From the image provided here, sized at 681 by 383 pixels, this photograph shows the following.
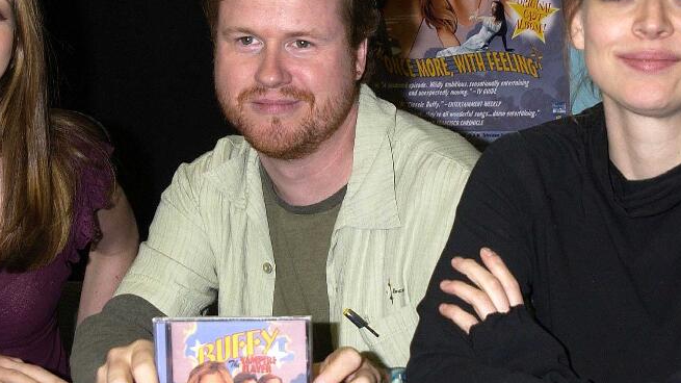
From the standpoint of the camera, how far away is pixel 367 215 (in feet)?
6.73

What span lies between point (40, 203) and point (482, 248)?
3.59ft

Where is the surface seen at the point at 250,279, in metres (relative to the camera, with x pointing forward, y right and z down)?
(2.18, -0.17, 0.17)

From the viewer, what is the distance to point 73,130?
2.51 meters

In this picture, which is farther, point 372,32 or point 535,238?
point 372,32

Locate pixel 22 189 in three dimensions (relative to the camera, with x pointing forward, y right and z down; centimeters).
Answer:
(236, -66, 0)

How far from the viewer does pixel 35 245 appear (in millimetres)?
2353

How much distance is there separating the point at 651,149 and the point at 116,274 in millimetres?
1292

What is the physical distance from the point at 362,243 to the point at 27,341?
2.70ft

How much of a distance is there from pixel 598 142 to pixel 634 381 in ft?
1.27

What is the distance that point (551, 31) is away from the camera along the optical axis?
2.80 m

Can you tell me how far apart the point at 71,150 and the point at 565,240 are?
1200 millimetres

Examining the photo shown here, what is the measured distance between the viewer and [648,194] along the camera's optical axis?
5.49ft

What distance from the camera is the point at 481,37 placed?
9.43ft

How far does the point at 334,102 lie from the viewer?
2.08 metres

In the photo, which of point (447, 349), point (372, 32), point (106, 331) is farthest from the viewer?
point (372, 32)

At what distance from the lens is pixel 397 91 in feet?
9.90

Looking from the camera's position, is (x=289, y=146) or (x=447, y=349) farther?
(x=289, y=146)

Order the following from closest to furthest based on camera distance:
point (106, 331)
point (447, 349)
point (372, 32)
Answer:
point (447, 349), point (106, 331), point (372, 32)

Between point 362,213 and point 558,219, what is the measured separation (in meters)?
0.44

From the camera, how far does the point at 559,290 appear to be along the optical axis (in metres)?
1.71

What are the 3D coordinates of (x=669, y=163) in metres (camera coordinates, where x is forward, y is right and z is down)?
(1.72, 0.50, -0.04)

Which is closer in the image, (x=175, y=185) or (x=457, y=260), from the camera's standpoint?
(x=457, y=260)
